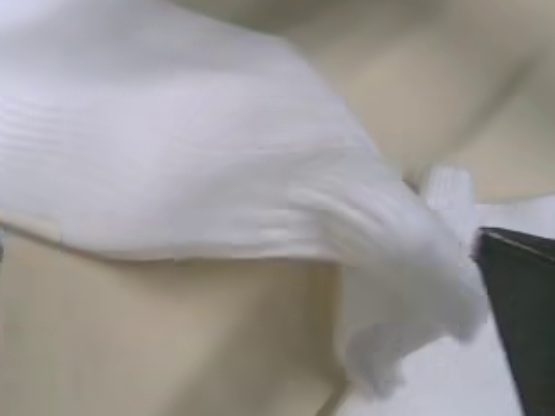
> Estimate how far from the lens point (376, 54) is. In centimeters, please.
26.7 centimeters.
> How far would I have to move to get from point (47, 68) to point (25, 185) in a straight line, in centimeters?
3.3 centimeters.
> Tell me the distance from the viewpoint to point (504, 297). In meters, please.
0.101 meters.
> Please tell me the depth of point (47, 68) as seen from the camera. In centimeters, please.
16.1 centimeters.
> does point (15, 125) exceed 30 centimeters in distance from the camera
No.
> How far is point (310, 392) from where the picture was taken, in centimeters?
16.4 centimeters.
